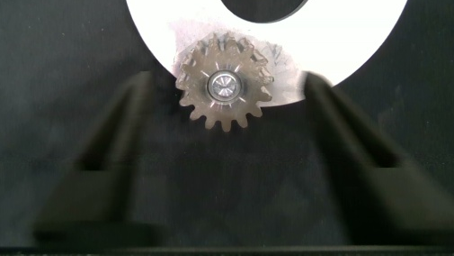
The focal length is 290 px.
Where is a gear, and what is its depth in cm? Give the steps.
Position in the image: (225, 77)
Opposite edges: (205, 116), (249, 43)
Size in the image = √((249 - 205)² + (116 - 43)²) = 85 px
Physical size ≈ 3.5 cm
Depth = focal length × physical size / size in the image = 290 × 3.5 / 85 = 11.9 cm
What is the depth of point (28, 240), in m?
0.20
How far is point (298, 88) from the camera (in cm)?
15.2
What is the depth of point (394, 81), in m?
0.15
